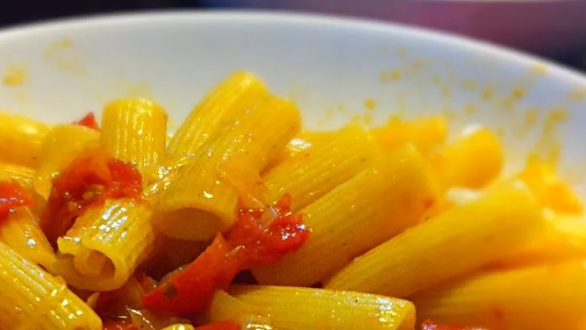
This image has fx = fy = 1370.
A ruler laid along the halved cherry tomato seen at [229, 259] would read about 3 centimeters.
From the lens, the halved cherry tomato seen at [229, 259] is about 23 centimeters away.
